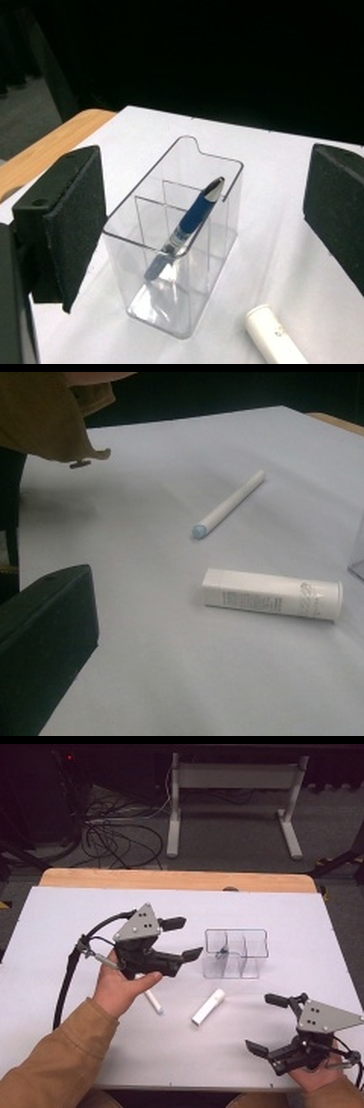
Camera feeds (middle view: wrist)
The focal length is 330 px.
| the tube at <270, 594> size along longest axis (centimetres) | 8.8 |
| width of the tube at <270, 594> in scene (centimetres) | 2.5 |
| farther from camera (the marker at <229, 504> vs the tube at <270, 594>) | marker |
